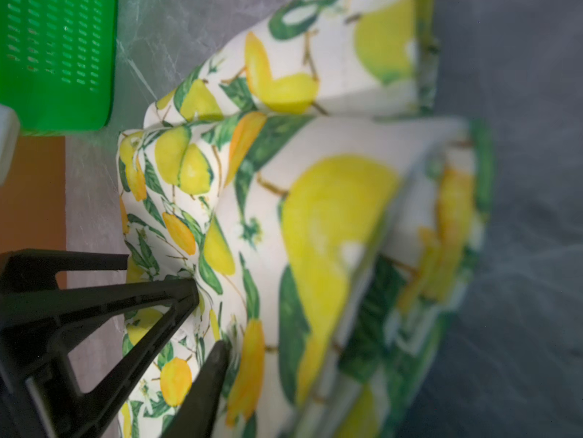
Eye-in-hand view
depth from camera for the surface at <220, 93>
I need it in centimetres. Just the number.
8.2
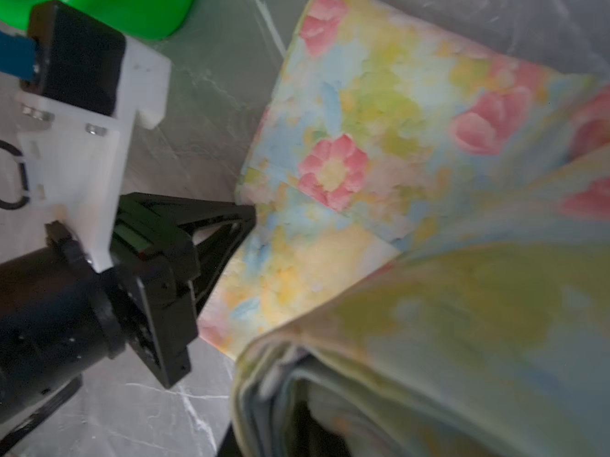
depth from camera for the surface at <482, 159>
I need it in centimetres. Just the number.
17.1
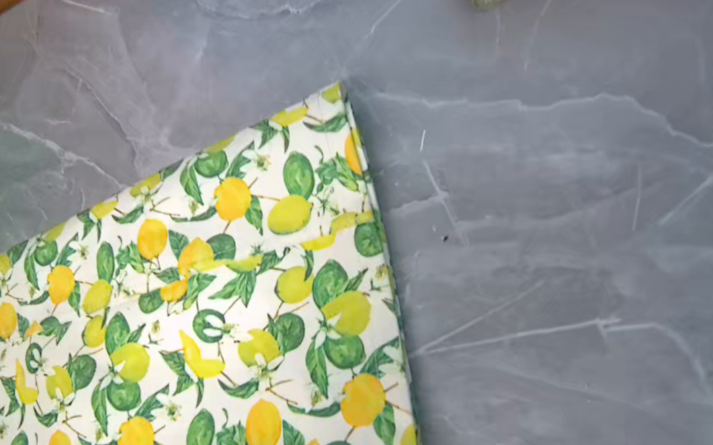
depth from camera for the surface at <517, 9>
I need it in centimetres. Just the number.
27.3
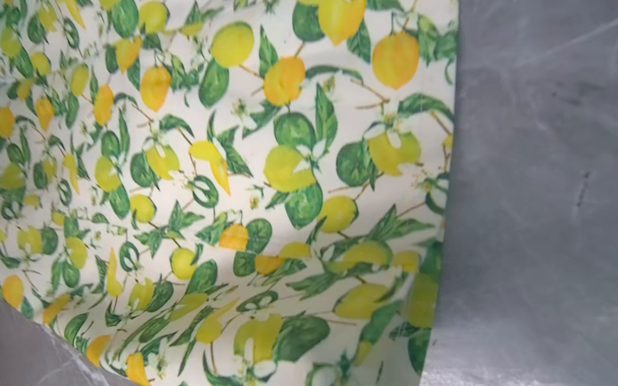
depth from camera for the surface at <277, 199>
I need it in centimetres. Just the number.
17.6
